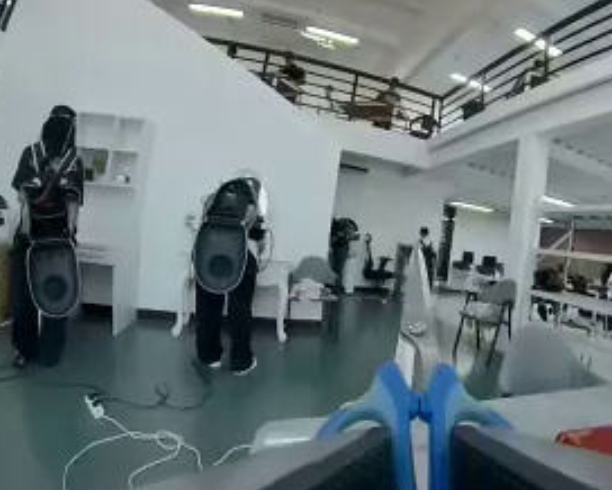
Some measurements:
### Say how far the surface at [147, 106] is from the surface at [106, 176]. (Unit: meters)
Straight line: 0.75 m.

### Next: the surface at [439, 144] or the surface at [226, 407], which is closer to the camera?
Closer: the surface at [226, 407]

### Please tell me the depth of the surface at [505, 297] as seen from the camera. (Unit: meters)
Its depth is about 2.66 m.

